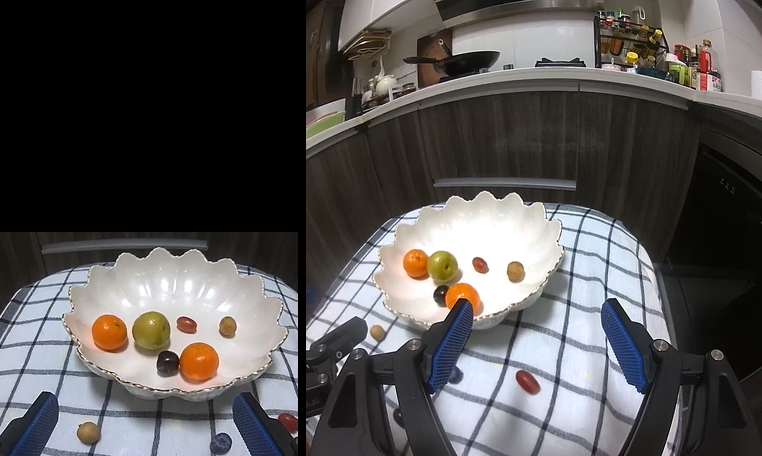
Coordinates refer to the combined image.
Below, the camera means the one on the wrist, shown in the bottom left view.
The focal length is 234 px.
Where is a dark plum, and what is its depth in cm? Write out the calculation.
Location: (167, 362)
Edges: (167, 350), (167, 376)
Apparent size = 376 − 350 = 26 px
Actual size ≈ 3.0 cm
Depth = focal length × actual size ÷ apparent size = 234 × 3.0 ÷ 26 = 27.0 cm
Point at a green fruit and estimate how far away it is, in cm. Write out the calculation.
Location: (150, 330)
Edges: (145, 312), (157, 349)
Apparent size = √((157 − 145)² + (349 − 312)²) = 39 px
Actual size ≈ 4.7 cm
Depth = focal length × actual size ÷ apparent size = 234 × 4.7 ÷ 39 = 28.2 cm
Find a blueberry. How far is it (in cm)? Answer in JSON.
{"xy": [221, 442], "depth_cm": 20.2}
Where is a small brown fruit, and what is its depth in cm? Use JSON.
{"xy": [227, 325], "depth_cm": 30.7}
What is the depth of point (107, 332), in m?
0.283
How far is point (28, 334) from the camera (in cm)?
33.4
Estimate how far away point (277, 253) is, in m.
0.724
